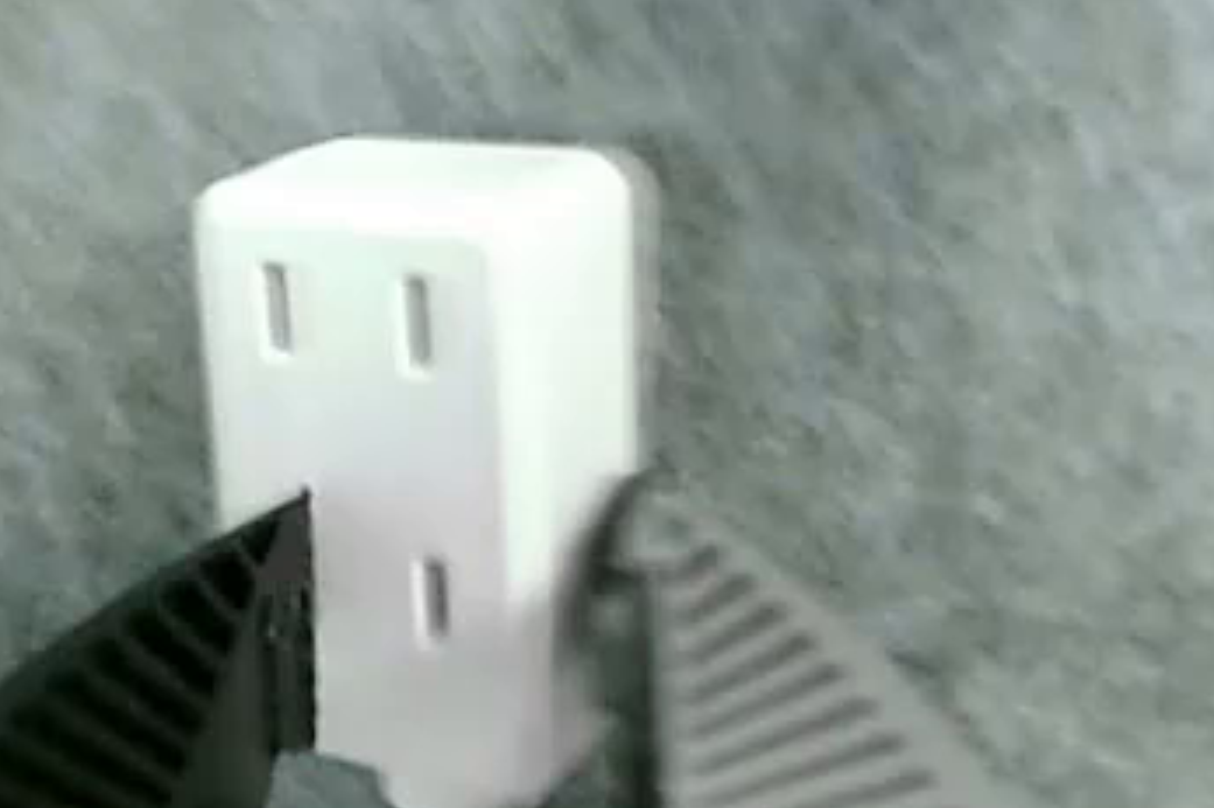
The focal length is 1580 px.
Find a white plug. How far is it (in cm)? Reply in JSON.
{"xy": [421, 309], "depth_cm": 11.3}
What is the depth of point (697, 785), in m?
0.091
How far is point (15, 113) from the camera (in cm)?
13.6
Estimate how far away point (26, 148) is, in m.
0.137
